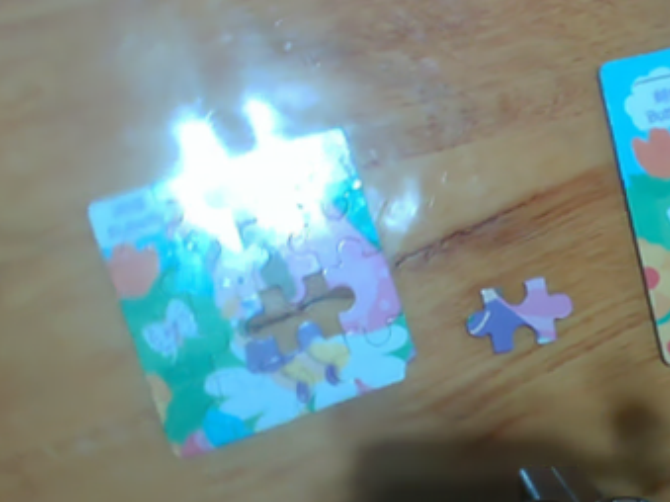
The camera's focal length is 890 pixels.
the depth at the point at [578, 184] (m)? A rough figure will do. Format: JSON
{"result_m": 0.42}
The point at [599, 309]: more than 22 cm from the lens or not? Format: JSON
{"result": true}
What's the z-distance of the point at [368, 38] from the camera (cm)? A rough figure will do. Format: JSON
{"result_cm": 42}
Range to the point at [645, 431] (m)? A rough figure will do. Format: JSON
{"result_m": 0.42}
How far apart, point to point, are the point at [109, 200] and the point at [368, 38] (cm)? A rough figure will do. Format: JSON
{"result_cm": 14}
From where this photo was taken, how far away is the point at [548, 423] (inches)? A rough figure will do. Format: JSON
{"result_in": 16}
